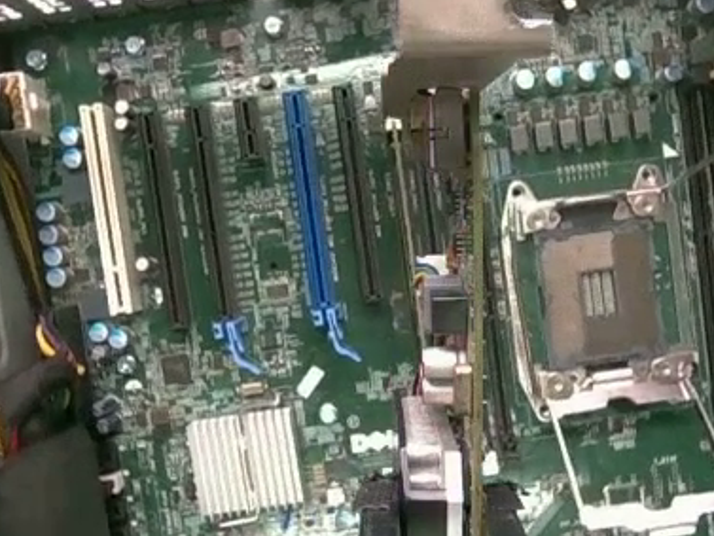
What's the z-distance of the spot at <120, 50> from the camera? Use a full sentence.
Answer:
The spot at <120, 50> sits 31.8 centimetres from the camera.
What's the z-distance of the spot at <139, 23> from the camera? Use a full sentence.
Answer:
The spot at <139, 23> sits 31.8 centimetres from the camera.
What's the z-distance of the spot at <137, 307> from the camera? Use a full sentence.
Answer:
The spot at <137, 307> sits 31.2 centimetres from the camera.
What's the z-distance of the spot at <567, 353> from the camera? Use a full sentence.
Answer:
The spot at <567, 353> sits 31.3 centimetres from the camera.
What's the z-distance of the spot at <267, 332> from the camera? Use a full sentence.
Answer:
The spot at <267, 332> sits 31.8 centimetres from the camera.
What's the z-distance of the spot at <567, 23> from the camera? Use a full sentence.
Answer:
The spot at <567, 23> sits 31.2 centimetres from the camera.
